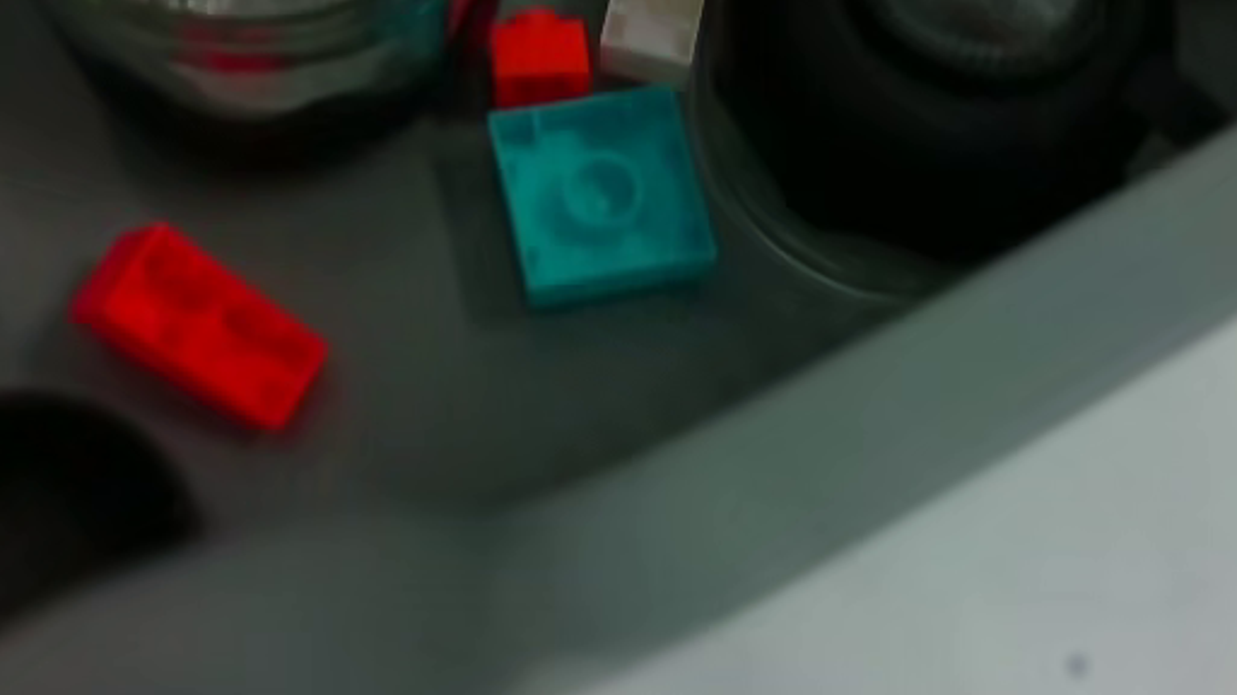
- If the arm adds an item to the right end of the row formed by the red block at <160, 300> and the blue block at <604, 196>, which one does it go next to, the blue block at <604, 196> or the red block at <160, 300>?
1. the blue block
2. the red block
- 1
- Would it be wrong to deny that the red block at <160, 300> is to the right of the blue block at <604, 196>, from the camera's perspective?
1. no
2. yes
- 1
